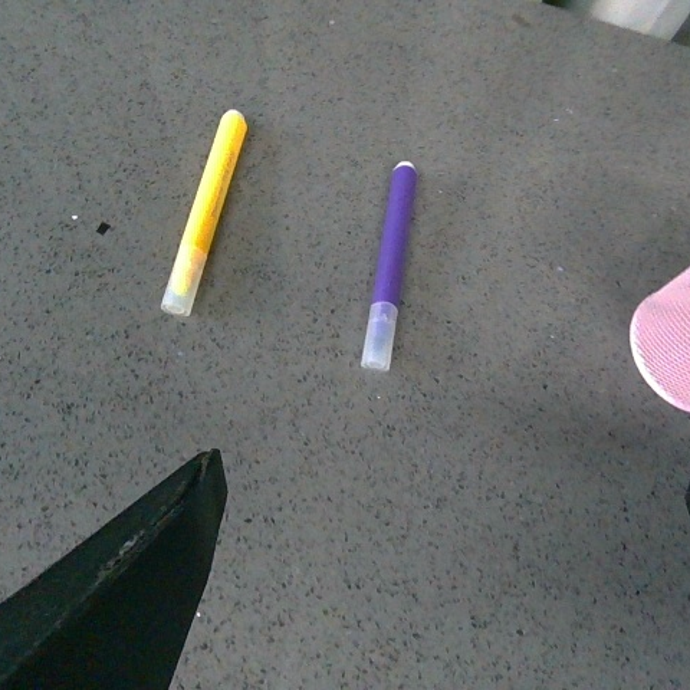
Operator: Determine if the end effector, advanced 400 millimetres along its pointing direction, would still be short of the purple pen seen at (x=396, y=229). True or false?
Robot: False.
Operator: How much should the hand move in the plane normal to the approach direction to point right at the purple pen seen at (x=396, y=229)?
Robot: Left: 9 millimetres, then down: 34 millimetres.
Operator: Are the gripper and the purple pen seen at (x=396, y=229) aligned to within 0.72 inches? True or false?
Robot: False.
